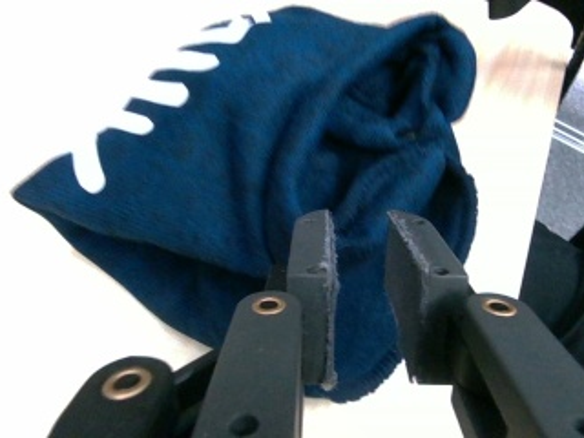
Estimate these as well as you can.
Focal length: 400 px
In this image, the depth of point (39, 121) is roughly 9.4 in.
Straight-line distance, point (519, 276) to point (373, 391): 4.7 in.
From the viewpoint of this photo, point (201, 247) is 7.0 in away.
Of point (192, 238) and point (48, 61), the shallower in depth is point (192, 238).
